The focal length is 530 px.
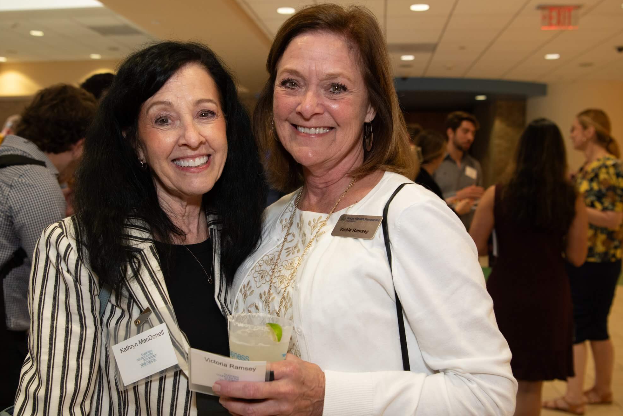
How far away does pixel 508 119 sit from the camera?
14.1m

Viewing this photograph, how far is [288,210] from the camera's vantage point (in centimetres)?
159

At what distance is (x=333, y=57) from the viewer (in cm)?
134

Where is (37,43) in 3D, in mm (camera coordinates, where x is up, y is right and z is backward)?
(3025, -5022, -9718)

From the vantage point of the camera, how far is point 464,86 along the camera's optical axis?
12990 mm

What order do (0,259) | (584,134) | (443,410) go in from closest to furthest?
(443,410), (0,259), (584,134)

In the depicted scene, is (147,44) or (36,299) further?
(147,44)

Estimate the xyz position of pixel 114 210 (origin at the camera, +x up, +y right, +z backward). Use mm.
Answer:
(-7, -500, -1348)

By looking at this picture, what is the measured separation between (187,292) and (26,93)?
12676 mm

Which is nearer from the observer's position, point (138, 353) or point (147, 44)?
point (138, 353)

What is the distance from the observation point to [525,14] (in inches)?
277

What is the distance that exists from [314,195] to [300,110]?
0.27m

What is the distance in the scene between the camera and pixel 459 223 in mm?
1224

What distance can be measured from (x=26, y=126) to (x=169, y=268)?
1407mm

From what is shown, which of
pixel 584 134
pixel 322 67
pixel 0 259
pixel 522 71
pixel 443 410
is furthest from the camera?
pixel 522 71

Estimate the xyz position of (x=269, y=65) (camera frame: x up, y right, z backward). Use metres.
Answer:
(0.42, -0.12, -1.56)

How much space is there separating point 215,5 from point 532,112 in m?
9.96

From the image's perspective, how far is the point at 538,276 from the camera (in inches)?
112

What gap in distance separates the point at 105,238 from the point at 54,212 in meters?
0.89

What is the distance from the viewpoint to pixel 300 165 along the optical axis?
170 cm

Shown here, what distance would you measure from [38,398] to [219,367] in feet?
1.59

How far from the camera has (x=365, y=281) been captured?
120cm
